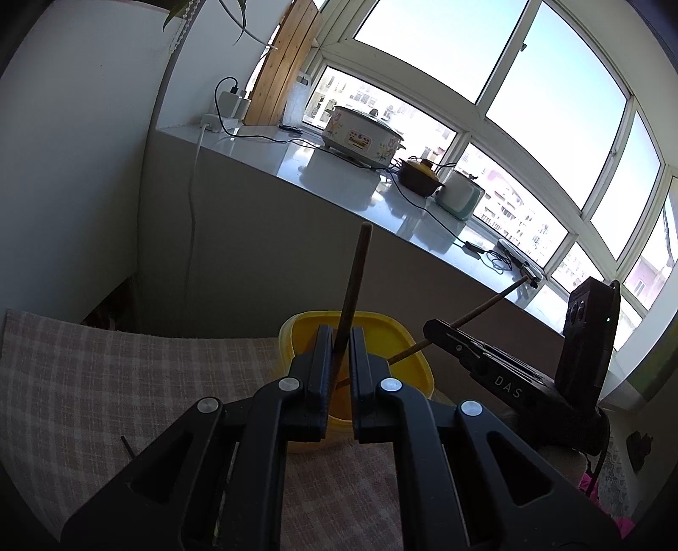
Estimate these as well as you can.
Prompt: What's the z-distance of the checked cloth near x=127, y=382 from the camera?
Options: 60.0 cm | 33.8 cm | 19.1 cm | 106.5 cm
Response: 19.1 cm

Prompt: how far is it the point at x=510, y=204 to the point at x=507, y=129
Options: 161.9 cm | 16.6 cm | 35.5 cm | 75.8 cm
Response: 35.5 cm

Prompt: What is the depth separation between the point at x=238, y=283 and the point at x=396, y=135, the farther of the two?
Options: 18.2 cm | 29.7 cm | 78.8 cm | 48.4 cm
Response: 29.7 cm

Prompt: What is the depth value of the point at x=510, y=204?
Options: 395.7 cm | 251.7 cm | 160.1 cm | 101.8 cm
Response: 101.8 cm

Prompt: How far does the checked cloth near x=127, y=382 sit from the point at x=238, y=283?
Options: 17.8 cm | 25.7 cm
Response: 25.7 cm

Prompt: the camera and the point at x=519, y=377 less than 20 cm apart?
Options: No | Yes
Response: Yes

Prompt: is the point at x=198, y=142 closer than 13 cm to the camera
Options: No | Yes
Response: No

